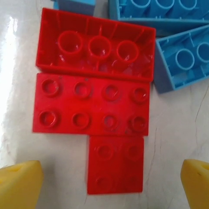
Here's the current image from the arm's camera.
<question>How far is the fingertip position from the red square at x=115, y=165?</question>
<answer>0.3cm.</answer>
